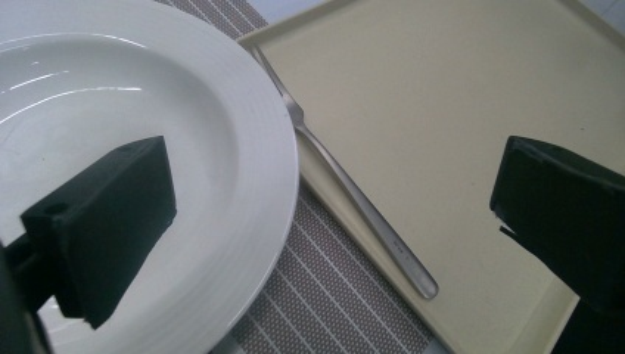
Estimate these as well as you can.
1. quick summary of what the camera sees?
Two black gripper fingers over a round white plate on the left and a beige tray on the right, with a slim metal utensil lying across the tray's edge and a striped grey-brown woven surface underneath.
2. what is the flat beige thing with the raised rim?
It's a tray.
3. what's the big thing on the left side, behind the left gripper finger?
It's a white plate.
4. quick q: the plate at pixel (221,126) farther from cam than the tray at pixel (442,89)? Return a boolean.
false
